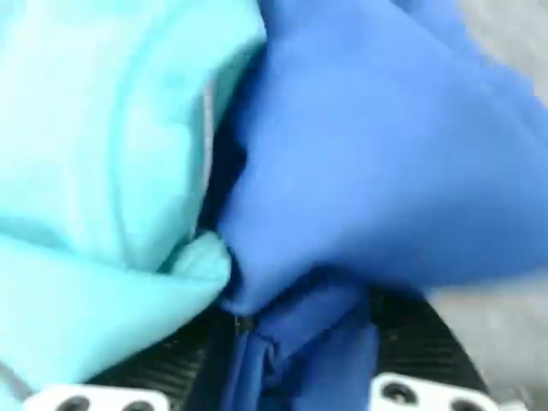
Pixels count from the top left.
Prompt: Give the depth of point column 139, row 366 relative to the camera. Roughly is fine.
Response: about 0.08 m

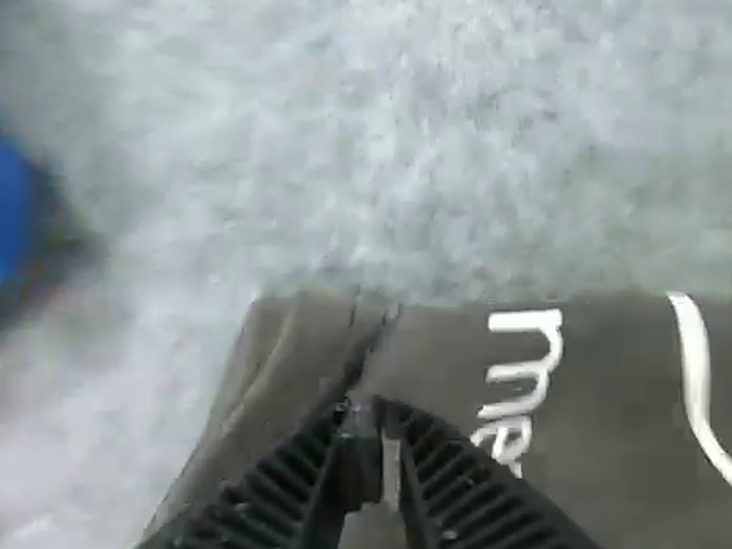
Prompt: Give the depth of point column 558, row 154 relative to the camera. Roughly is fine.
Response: about 0.13 m

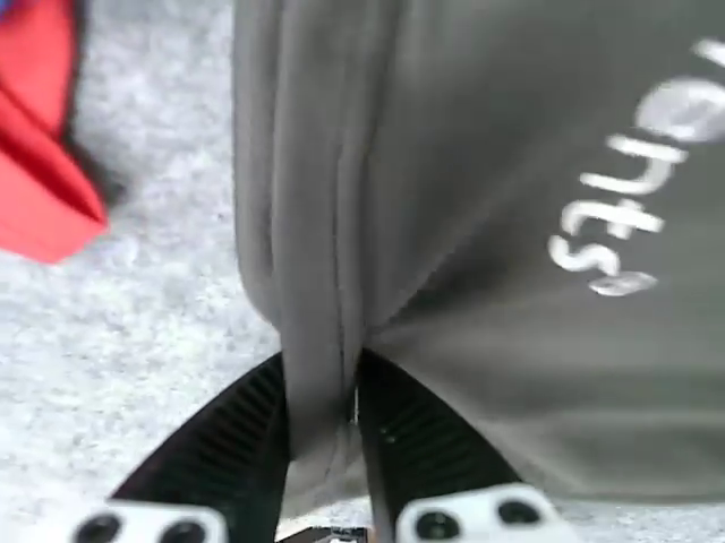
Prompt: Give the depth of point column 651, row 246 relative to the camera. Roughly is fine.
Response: about 0.11 m

